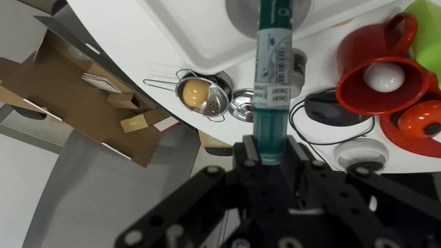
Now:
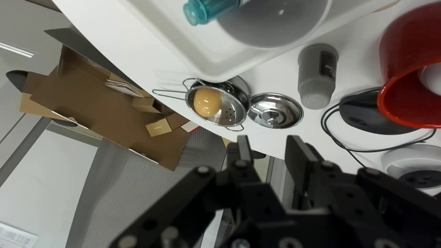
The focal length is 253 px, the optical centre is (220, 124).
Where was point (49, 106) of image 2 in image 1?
[21, 94]
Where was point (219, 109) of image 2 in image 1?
[205, 101]
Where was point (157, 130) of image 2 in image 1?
[133, 125]
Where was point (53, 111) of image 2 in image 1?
[25, 99]
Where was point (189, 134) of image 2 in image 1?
[162, 133]
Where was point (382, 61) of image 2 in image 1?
[339, 64]
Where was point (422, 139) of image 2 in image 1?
[365, 133]
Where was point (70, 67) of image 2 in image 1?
[45, 58]
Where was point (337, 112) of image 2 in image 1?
[302, 108]
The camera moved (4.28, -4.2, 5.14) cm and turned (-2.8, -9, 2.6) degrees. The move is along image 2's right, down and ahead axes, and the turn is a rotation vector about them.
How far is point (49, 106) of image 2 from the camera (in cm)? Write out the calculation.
In image 1: (21, 94)
Lens distortion: small
Without the rotation = (21, 94) rotated by (2.8, 9, -2.6) degrees = (77, 92)
Disparity in x = 77 - 49 = 28 px
Pixels from centre = 77 - 220 = -143 px
Depth = (focal length * move right - pixels from centre * move ahead) / disparity = (253 * 4.28 - (-143) * 5.14) / 28 = (1082.84 - (-735.02)) / 28 = 1817.86 / 28 = 64.9 cm
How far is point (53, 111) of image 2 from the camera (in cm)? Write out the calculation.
In image 1: (25, 99)
Lens distortion: small
Without the rotation = (25, 99) rotated by (2.8, 9, -2.6) degrees = (80, 97)
Disparity in x = 80 - 53 = 27 px
Pixels from centre = 80 - 220 = -140 px
Depth = (focal length * move right - pixels from centre * move ahead) / disparity = (253 * 4.28 - (-140) * 5.14) / 27 = (1082.84 - (-719.6)) / 27 = 1802.44 / 27 = 66.8 cm
